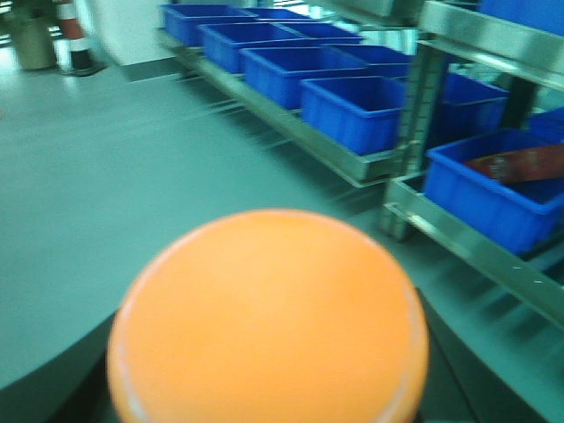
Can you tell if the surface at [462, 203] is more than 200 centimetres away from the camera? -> no
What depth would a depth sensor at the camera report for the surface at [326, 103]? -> Approximately 159 centimetres.
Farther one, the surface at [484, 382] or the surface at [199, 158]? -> The surface at [199, 158] is further away.
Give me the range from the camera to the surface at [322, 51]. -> Looks like 210 centimetres.
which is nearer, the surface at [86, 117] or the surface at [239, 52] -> The closer one is the surface at [239, 52].
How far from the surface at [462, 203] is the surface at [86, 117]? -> Around 195 centimetres.
